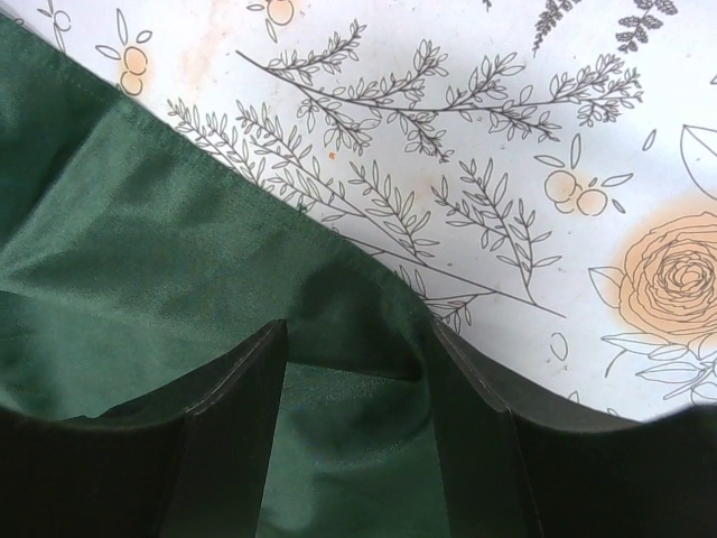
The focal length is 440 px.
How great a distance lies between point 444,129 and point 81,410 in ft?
0.68

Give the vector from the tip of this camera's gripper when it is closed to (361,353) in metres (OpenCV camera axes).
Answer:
(0.002, 0.010, 0.010)

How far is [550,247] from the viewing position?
139 millimetres

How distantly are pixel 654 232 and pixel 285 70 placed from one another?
0.12 m

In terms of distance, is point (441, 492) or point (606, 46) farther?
point (441, 492)

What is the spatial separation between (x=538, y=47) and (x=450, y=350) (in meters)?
0.09

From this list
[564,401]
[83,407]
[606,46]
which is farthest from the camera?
[83,407]

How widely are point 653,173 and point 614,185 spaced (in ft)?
0.03

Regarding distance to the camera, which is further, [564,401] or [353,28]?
[353,28]

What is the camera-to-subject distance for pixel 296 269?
0.16m

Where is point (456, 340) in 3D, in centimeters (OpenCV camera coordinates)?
(2.7, 1.8, 12.1)

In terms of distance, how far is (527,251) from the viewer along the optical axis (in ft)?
0.47

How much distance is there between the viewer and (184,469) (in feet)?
0.21

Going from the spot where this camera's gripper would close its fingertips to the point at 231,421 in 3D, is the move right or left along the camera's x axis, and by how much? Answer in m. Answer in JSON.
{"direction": "left", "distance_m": 0.024}

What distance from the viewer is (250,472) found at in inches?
3.99

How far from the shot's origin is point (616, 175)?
127 millimetres

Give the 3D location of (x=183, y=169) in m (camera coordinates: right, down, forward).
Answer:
(-0.063, -0.037, 0.157)

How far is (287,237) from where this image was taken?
155mm

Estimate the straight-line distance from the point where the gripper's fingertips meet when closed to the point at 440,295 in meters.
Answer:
0.03

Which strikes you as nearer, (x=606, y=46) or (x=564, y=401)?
(x=564, y=401)

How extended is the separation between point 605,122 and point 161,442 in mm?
133

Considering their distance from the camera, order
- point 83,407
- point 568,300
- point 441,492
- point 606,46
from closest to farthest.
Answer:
point 606,46 → point 568,300 → point 441,492 → point 83,407

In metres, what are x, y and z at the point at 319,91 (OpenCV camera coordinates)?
(-0.013, -0.059, 0.142)

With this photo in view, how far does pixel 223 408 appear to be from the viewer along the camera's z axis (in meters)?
0.08

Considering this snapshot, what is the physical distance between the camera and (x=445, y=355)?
0.375ft

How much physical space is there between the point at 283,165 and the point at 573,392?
12.9cm

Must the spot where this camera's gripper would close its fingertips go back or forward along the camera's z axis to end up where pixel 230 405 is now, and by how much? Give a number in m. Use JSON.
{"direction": "back", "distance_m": 0.063}
